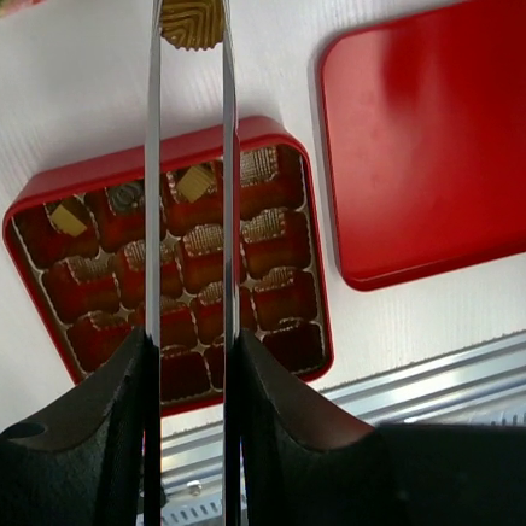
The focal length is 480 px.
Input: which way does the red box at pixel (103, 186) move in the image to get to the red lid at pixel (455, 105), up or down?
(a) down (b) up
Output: b
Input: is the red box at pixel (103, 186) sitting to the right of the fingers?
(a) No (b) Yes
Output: a
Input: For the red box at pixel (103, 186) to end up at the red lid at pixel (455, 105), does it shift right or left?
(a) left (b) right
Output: b
